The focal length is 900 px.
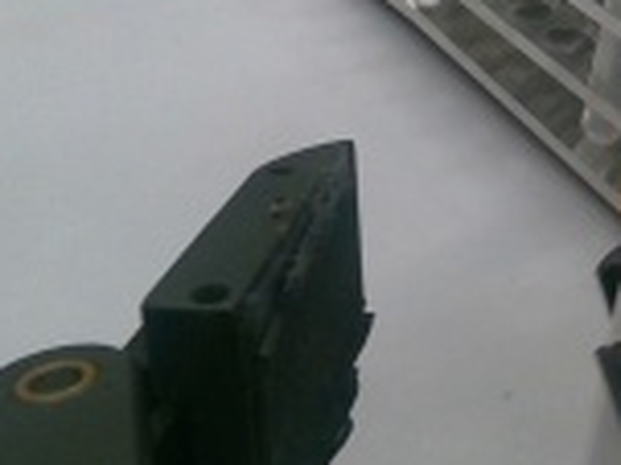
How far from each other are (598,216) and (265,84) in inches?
5.60

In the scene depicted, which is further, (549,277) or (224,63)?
(224,63)

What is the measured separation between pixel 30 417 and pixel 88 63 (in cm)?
31.5

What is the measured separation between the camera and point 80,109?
351 millimetres

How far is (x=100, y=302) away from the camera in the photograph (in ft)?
0.923

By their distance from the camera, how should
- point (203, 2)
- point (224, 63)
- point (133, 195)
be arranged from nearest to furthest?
point (133, 195) → point (224, 63) → point (203, 2)

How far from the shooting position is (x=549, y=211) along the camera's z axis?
0.310 metres

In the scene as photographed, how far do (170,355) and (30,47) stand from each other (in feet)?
1.077

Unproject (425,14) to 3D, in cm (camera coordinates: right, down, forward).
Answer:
(4.9, -9.2, 37.3)

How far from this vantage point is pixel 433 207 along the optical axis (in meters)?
0.312

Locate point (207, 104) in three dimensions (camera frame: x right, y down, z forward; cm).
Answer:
(-3.7, -4.9, 35.4)

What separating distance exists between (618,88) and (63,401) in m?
0.254

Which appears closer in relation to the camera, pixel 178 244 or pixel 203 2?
pixel 178 244

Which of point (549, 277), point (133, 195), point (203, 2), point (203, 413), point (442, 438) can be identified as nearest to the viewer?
point (203, 413)

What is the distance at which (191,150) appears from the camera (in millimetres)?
335

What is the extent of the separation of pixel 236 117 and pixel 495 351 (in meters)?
0.141

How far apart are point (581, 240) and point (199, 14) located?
0.198 metres

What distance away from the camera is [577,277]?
286 mm

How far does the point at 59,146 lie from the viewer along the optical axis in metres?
0.335

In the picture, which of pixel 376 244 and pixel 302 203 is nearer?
pixel 302 203

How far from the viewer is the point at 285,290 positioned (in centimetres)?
8.1

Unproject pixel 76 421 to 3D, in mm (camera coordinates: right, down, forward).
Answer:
(-17, 14, 72)

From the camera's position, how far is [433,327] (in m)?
0.272
